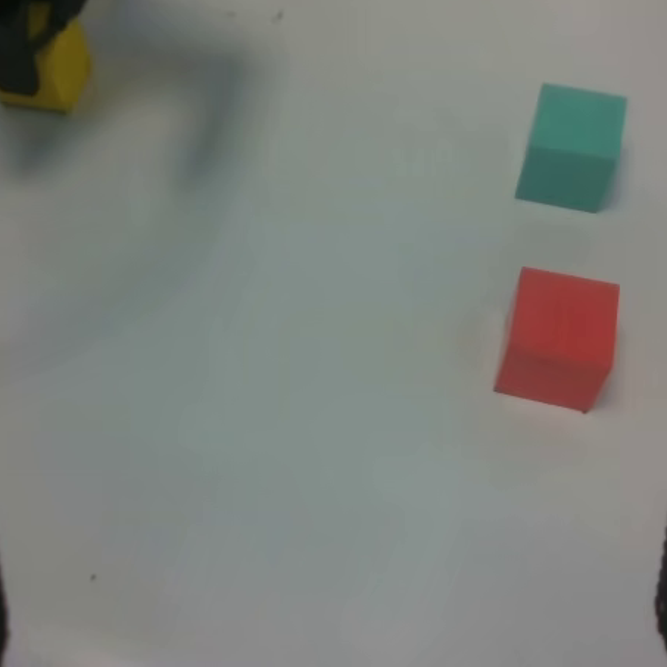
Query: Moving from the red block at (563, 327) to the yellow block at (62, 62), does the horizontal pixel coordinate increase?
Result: no
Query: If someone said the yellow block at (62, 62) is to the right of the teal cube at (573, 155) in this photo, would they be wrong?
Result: yes
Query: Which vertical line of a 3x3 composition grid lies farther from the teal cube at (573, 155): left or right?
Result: left
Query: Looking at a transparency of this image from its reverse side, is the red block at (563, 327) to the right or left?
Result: left
